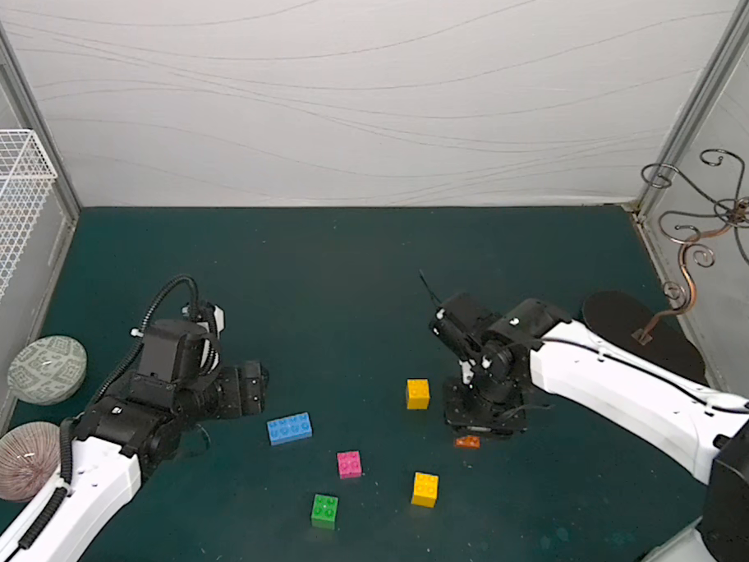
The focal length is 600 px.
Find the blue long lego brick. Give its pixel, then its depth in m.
(283, 430), 0.916 m
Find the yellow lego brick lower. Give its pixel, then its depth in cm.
(425, 487), 83.5 cm
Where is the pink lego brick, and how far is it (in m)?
(350, 462), 0.880 m
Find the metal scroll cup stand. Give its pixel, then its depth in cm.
(702, 228), 81.6 cm
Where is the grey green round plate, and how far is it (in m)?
(44, 370), 0.977 m
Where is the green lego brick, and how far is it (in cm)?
(325, 508), 81.8 cm
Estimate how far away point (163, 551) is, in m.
0.816
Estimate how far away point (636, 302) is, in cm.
106.3
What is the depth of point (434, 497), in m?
0.834
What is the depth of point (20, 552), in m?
0.453
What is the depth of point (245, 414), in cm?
73.5
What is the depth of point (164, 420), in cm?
59.0
